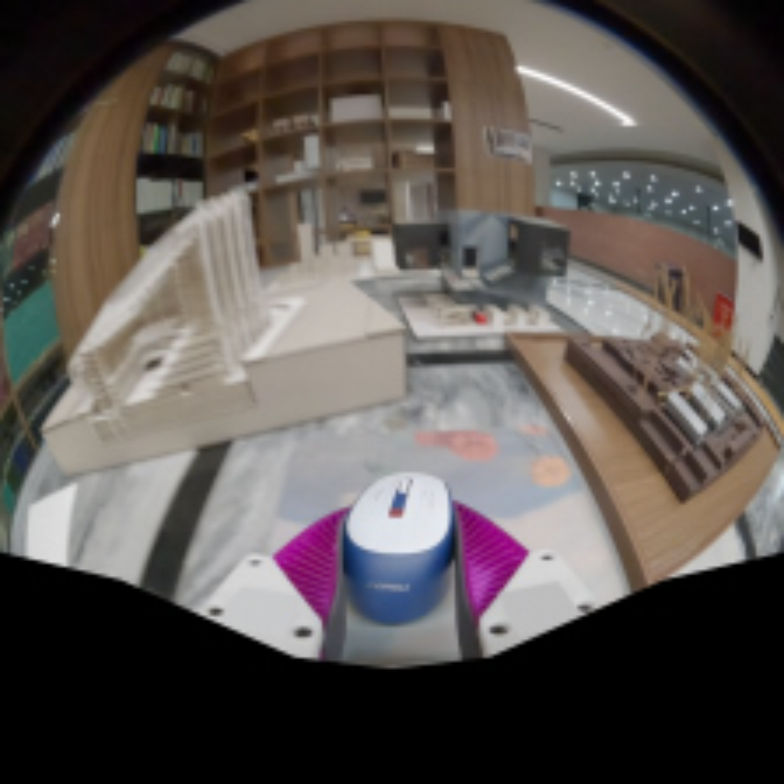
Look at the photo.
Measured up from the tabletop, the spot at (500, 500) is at zero millimetres.
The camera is two hundred four millimetres above the tabletop.
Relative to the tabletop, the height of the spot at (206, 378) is seventy-nine millimetres.
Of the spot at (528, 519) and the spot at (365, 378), the spot at (365, 378) is higher.
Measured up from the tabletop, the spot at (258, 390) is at fifty-three millimetres.
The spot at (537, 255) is one hundred forty-nine millimetres above the tabletop.
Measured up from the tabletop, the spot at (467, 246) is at one hundred forty-nine millimetres.
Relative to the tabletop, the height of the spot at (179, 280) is one hundred seventy-three millimetres.
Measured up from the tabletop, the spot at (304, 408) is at nineteen millimetres.
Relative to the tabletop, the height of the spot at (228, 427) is eighteen millimetres.
